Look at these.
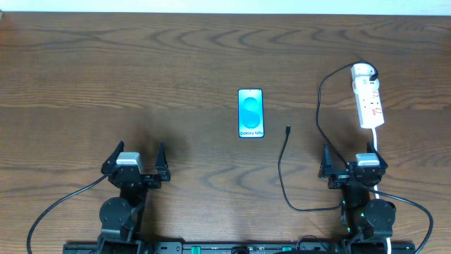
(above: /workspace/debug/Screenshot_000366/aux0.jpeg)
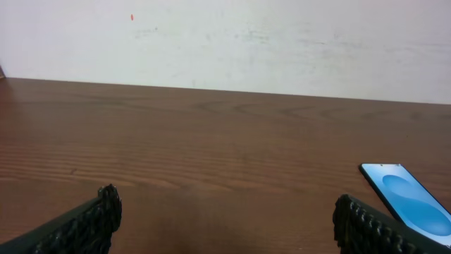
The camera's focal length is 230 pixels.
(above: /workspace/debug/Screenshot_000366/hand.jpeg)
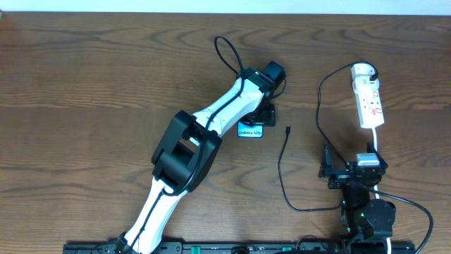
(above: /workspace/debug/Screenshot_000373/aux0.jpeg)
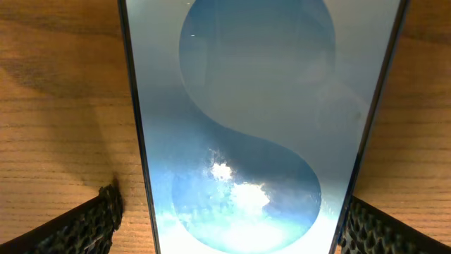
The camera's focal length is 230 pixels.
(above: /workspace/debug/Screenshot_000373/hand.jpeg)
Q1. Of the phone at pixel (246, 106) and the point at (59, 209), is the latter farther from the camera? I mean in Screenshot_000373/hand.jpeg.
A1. Yes.

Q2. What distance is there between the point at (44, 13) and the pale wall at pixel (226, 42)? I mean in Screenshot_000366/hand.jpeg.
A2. 41.5 centimetres.

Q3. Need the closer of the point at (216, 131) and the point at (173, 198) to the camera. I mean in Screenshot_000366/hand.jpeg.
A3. The point at (173, 198).

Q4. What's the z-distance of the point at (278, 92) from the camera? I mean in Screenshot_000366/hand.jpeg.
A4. 61.7 centimetres.

